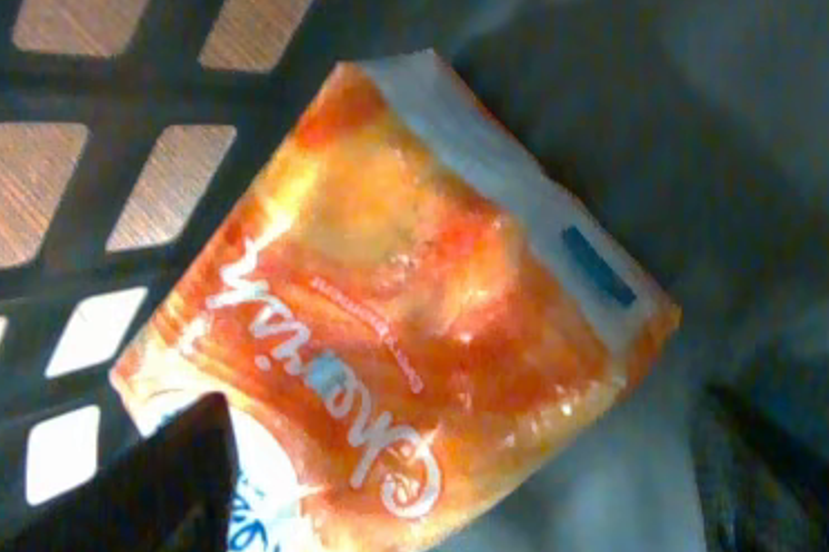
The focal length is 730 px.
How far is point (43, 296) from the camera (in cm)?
10.3
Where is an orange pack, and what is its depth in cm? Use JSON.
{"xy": [412, 311], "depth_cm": 8.7}
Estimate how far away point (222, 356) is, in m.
0.097
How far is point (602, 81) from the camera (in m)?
0.095
